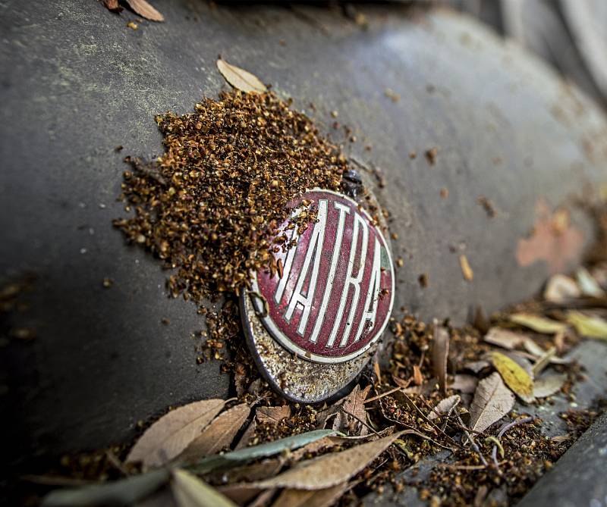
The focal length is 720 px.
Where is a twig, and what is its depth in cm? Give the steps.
Pixel: (428, 419)
Edges: (403, 394), (457, 444)
Apparent span = √((457 - 403)² + (444 - 394)²) = 74 px
True span ≈ 2.4 cm
Depth = focal length · true span / apparent span = 720 · 2.4 / 74 = 23.4 cm
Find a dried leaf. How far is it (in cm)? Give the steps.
Pixel: (261, 451)
Edges: (191, 469), (337, 431)
Apparent span = √((337 - 191)² + (469 - 431)²) = 151 px
True span ≈ 4.2 cm
Depth = focal length · true span / apparent span = 720 · 4.2 / 151 = 20.0 cm
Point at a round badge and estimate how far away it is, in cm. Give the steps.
Pixel: (328, 281)
Edges: (316, 361), (340, 195)
Apparent span = √((340 - 316)² + (361 - 195)²) = 168 px
True span ≈ 5.3 cm
Depth = focal length · true span / apparent span = 720 · 5.3 / 168 = 22.7 cm
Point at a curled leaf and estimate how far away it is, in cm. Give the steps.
Pixel: (330, 467)
Edges: (260, 486), (401, 433)
Apparent span = √((401 - 260)² + (486 - 433)²) = 151 px
True span ≈ 4.2 cm
Depth = focal length · true span / apparent span = 720 · 4.2 / 151 = 20.0 cm
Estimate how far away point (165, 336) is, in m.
0.21
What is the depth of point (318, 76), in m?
0.28
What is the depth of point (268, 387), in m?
0.22
